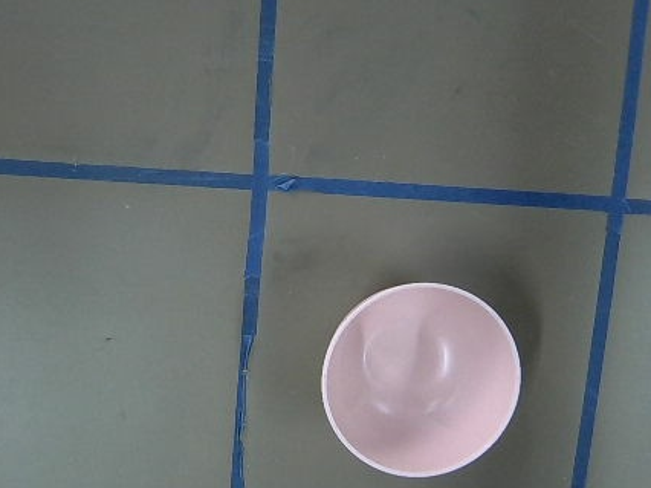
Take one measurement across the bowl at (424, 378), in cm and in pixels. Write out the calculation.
Actual size ≈ 11.8 cm
Edge pixels: (421, 283), (421, 476)
Apparent size = 476 - 283 = 193 px
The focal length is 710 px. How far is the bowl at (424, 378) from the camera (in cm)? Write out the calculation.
Distance from the camera = focal length · actual size / apparent size = 710 · 11.8 / 193 = 43.4 cm
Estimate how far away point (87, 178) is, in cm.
45.3
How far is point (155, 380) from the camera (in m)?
0.474
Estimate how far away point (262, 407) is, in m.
0.479
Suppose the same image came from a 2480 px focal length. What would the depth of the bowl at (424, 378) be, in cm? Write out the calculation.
Distance from the camera = focal length · actual size / apparent size = 2480 · 11.8 / 193 = 151.6 cm
